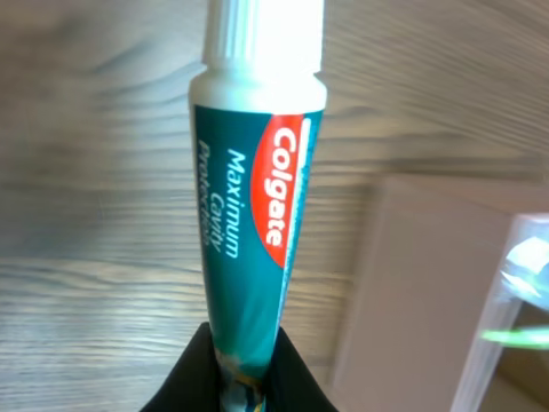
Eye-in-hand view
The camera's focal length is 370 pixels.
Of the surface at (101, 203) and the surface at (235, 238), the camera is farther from the surface at (101, 203).
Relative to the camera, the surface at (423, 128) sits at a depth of 10.9 in.
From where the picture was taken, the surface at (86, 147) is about 7.2 in away.
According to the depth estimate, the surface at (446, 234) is 8.4 in from the camera.
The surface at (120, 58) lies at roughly 7.0 in from the camera.
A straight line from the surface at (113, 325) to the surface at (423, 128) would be 9.8 in long.
